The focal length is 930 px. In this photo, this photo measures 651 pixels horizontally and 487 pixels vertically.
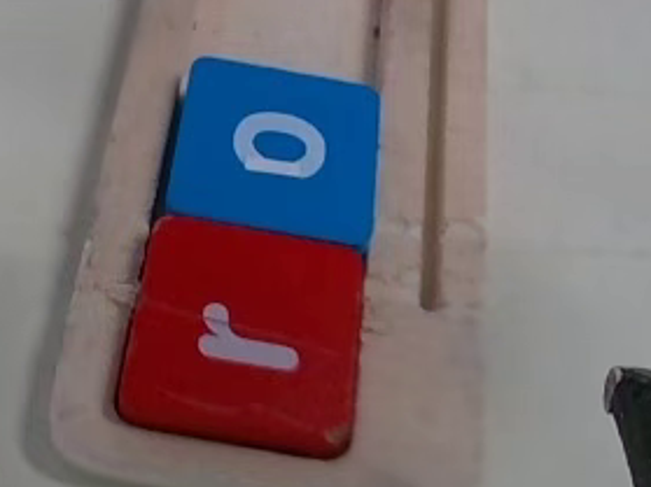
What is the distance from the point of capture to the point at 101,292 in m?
0.127

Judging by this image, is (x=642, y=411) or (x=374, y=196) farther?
(x=374, y=196)

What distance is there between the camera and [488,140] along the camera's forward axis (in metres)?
0.159

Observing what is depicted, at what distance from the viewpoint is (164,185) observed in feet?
0.466

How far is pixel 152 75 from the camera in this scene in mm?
150

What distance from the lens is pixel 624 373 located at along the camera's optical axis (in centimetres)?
10.2

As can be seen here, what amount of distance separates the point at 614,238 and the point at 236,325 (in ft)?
0.213

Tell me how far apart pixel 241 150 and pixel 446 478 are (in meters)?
0.057

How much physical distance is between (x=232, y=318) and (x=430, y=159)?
0.159 feet

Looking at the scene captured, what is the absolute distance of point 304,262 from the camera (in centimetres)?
13.3

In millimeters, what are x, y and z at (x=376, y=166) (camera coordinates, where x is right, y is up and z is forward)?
(8, 12, 146)

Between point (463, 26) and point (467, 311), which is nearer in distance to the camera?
point (467, 311)

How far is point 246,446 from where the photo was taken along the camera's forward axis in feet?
0.399

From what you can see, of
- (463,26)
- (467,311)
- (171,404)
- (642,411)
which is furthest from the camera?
(463,26)

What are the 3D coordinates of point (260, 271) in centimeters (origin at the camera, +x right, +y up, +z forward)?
(-0.9, -0.4, 13.1)

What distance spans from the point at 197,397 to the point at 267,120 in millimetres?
47

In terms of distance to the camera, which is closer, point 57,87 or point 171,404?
point 171,404

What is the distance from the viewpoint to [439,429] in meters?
0.129

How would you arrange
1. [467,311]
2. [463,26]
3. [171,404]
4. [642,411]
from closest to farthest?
[642,411]
[171,404]
[467,311]
[463,26]

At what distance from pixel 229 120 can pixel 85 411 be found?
5.1cm

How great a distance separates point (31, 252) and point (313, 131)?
0.154 feet

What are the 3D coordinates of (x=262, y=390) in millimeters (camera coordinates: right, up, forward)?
(-8, -20, 122)

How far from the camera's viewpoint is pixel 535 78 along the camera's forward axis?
6.66 inches
